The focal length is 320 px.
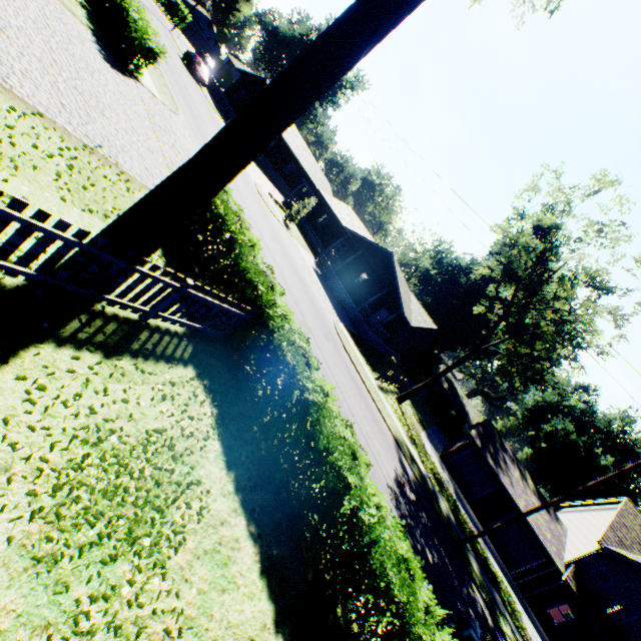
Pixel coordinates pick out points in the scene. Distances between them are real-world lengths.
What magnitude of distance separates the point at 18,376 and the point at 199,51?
3318 inches

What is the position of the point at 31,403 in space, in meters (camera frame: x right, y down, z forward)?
(-3.42, 0.98, 3.79)

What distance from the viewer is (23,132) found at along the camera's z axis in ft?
21.0

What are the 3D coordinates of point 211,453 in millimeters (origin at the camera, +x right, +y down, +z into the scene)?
(-1962, 2395, 5785)

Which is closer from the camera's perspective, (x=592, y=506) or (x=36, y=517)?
(x=36, y=517)

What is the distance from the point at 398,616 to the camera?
5.18 m

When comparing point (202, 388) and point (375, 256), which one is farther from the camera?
point (375, 256)

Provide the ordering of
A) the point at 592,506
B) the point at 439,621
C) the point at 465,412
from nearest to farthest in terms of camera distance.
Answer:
the point at 439,621
the point at 592,506
the point at 465,412

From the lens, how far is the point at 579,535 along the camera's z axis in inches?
1039

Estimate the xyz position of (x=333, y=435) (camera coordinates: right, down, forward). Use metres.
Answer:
(0.26, 2.37, 6.64)

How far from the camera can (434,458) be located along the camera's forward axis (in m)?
26.2

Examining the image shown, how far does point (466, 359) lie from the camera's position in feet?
83.3

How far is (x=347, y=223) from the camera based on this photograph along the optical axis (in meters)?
39.3

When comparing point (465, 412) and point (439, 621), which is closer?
point (439, 621)

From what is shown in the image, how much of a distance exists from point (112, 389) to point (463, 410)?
2411 inches

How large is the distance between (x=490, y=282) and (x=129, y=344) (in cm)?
4928

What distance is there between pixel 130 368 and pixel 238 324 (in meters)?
2.96

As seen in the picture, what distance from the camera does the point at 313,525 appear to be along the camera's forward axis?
22.3 ft

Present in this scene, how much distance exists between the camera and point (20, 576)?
115 inches

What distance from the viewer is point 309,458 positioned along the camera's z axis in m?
6.62

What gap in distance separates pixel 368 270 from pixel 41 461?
1369 inches

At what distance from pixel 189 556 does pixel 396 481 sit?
1161 cm

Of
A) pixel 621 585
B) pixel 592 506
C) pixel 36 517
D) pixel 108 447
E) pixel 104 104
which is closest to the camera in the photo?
pixel 36 517
